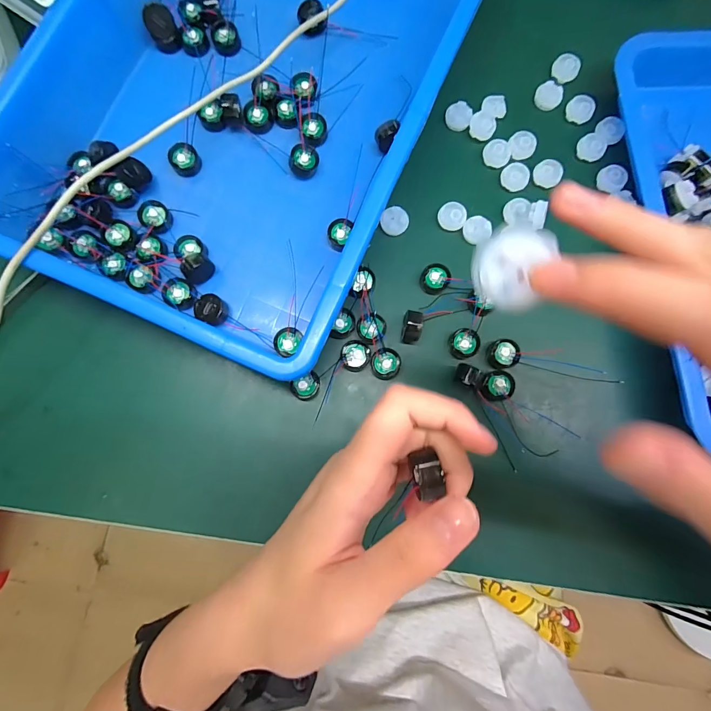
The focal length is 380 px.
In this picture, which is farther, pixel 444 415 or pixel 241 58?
pixel 241 58

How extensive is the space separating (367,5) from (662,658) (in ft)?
5.00

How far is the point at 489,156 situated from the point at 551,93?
3.03 inches

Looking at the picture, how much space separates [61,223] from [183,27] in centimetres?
18.0

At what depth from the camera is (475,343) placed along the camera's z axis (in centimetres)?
26.8

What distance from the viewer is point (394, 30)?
0.988ft

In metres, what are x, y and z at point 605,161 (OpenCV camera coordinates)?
(0.200, -0.155, 0.302)

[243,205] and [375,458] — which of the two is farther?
[243,205]

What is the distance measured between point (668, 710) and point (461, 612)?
3.841ft

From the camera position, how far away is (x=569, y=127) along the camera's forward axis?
0.31 m

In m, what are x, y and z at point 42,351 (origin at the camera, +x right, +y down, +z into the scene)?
(-0.226, -0.003, 0.273)

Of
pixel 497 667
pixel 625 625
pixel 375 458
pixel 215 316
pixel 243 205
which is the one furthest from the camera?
pixel 625 625

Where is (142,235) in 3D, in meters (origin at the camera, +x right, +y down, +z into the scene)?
(-0.153, -0.086, 0.271)

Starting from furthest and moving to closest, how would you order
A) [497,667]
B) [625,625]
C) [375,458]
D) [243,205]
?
[625,625] → [497,667] → [243,205] → [375,458]

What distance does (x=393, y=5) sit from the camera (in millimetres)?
303

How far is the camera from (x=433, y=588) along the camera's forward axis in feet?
1.27

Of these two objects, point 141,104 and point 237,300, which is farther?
point 141,104

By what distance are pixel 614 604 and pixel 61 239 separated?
5.019 feet

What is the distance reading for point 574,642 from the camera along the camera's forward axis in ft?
1.32

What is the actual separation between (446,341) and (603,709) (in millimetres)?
1480

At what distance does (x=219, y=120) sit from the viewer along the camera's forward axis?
0.29 m

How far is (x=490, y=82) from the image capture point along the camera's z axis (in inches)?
12.19

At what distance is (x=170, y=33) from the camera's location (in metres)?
0.29
